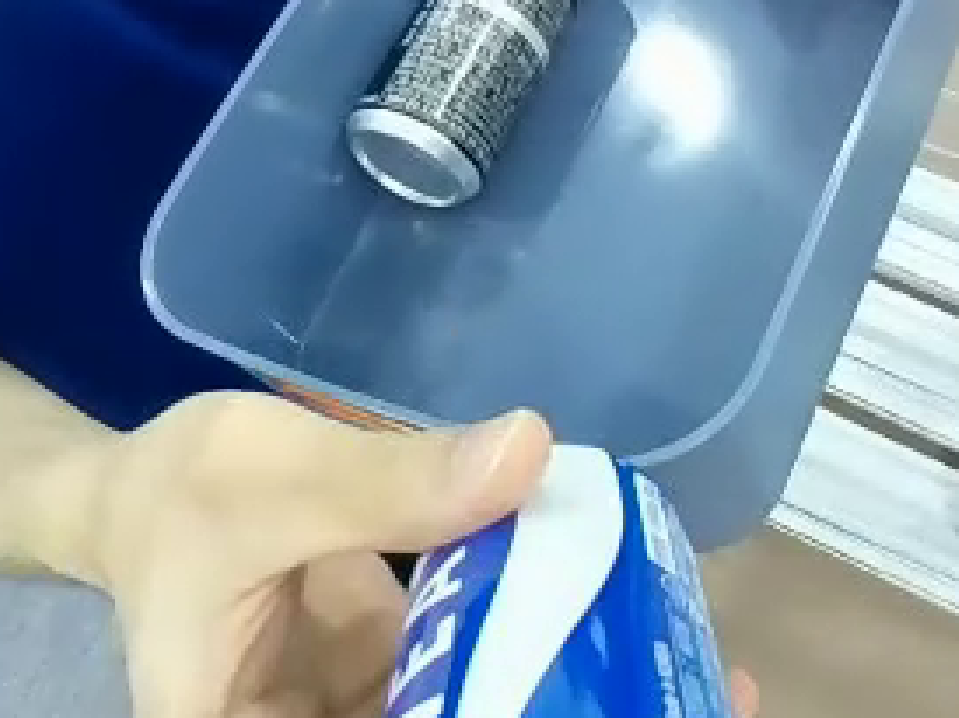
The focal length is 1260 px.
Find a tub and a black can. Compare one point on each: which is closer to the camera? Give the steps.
Tub: pixel (827, 278), depth ≈ 35.4 cm
Black can: pixel (484, 36), depth ≈ 45.2 cm
Depths: 35.4 < 45.2
Answer: tub
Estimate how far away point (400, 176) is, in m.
0.475
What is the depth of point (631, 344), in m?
0.442
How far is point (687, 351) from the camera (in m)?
0.435
